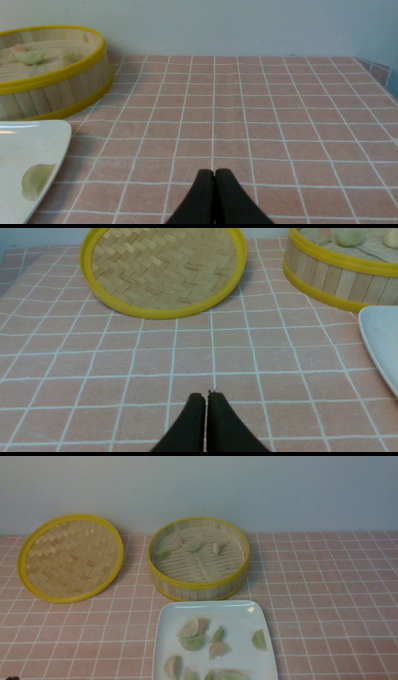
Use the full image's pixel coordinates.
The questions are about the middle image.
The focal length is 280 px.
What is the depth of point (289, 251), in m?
0.44
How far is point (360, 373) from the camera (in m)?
0.31
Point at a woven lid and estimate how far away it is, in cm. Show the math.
Location: (161, 271)
Endpoints: (82, 273), (242, 273)
Apparent size = 242 − 82 = 160 px
Real size ≈ 24.1 cm
Distance from the camera = focal length × real size / apparent size = 280 × 24.1 / 160 = 42.2 cm
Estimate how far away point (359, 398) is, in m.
0.28
